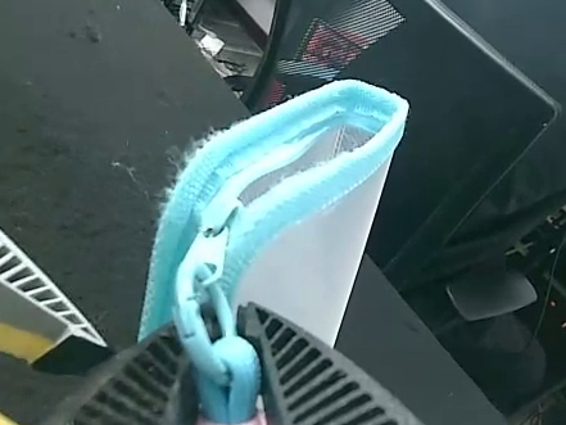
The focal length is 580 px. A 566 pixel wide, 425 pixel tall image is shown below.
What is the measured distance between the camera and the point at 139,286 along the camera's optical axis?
343 millimetres

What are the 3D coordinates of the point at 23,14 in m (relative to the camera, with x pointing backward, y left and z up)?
(-0.470, 0.210, 0.160)

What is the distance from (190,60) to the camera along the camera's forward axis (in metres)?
0.57

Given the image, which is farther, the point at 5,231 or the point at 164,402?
the point at 5,231

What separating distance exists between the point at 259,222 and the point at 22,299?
6.8 cm

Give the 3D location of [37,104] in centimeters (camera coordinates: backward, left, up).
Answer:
(-40.6, 17.2, 7.5)

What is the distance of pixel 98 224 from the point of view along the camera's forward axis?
1.176 feet

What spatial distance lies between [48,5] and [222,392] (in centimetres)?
48.4

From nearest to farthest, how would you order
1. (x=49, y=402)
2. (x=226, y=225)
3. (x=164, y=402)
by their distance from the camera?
(x=164, y=402) → (x=226, y=225) → (x=49, y=402)

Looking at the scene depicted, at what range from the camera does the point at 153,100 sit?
0.49 m

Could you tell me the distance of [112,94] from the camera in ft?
1.51

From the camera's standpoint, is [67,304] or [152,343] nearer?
[152,343]

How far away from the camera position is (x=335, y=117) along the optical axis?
0.16m

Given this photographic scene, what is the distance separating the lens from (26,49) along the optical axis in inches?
17.38

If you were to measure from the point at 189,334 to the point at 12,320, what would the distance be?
2.91 inches

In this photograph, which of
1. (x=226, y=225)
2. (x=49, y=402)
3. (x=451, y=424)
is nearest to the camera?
(x=226, y=225)

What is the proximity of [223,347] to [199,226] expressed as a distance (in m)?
0.04

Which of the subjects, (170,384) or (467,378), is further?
(467,378)

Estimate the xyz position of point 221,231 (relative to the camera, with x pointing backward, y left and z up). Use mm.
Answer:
(-133, 14, -4)

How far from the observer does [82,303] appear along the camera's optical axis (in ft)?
1.03

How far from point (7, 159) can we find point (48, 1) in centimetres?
21.3

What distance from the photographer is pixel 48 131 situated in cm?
39.2
